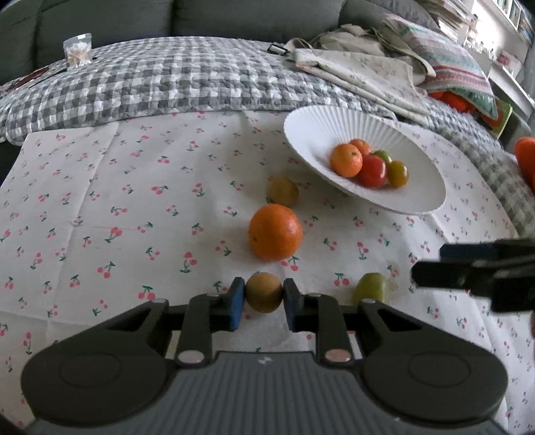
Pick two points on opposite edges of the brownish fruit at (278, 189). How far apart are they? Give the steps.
Real size ≈ 3.0 cm
Endpoints: (267, 187), (299, 194)
Size in the image = √((299 - 267)² + (194 - 187)²) = 33 px
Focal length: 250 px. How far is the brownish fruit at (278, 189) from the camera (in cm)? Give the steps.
Distance = focal length × real size / size in the image = 250 × 3.0 / 33 = 22.7 cm
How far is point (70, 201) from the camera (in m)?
0.206
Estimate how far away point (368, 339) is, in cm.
7.4
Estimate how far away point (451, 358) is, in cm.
4.7
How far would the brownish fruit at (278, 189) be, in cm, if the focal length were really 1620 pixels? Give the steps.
Distance = focal length × real size / size in the image = 1620 × 3.0 / 33 = 147.3 cm
